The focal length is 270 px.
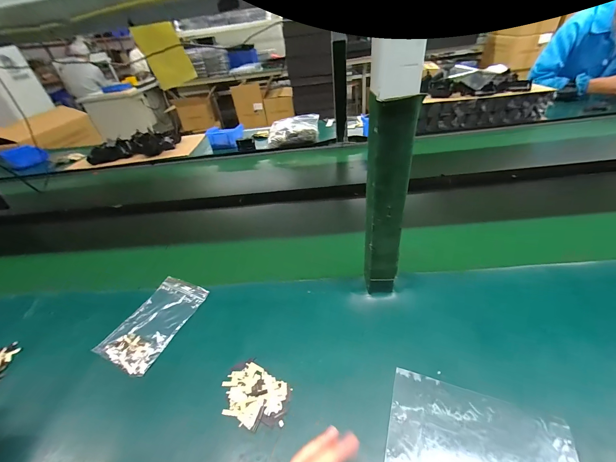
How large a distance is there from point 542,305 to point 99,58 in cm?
270.1

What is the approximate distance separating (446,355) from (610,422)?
16.3cm

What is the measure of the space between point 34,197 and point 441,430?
975mm

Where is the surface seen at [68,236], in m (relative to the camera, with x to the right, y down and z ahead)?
(-0.532, 0.013, 0.594)

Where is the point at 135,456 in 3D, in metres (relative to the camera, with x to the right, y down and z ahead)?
(-0.195, 0.256, 0.304)

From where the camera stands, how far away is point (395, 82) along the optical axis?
0.24 meters

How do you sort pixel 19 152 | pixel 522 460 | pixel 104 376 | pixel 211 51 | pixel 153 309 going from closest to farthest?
pixel 522 460, pixel 104 376, pixel 153 309, pixel 19 152, pixel 211 51

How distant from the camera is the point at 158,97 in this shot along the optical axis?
1947 millimetres

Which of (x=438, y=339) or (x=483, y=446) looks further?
(x=438, y=339)

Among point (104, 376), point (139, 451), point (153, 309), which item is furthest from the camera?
point (153, 309)

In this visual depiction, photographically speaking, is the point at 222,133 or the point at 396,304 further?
the point at 222,133

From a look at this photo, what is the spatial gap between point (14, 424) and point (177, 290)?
0.771 ft

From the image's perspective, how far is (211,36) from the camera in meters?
1.99

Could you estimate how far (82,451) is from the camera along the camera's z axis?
30.9cm

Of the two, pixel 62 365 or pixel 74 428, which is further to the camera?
pixel 62 365

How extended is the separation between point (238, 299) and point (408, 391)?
0.27m

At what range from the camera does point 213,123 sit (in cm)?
222.8

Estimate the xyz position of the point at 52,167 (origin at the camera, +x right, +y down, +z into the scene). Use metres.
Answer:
(-0.821, -0.203, 0.861)

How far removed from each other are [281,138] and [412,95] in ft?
2.37

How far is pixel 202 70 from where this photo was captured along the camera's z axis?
78.95 inches

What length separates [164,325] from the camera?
0.42m

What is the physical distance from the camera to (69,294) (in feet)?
1.52

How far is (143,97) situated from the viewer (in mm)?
1845
